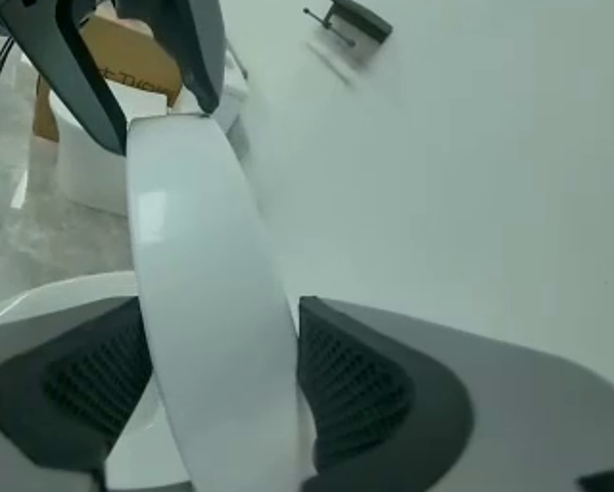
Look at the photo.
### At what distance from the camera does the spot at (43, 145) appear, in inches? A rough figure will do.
34 inches

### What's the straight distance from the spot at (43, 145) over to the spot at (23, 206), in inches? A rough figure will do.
14 inches

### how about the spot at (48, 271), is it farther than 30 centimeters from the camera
Yes

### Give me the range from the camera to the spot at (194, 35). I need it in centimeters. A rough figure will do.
10 centimeters

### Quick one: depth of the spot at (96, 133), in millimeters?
97 millimeters

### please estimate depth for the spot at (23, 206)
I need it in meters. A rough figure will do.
0.74 meters

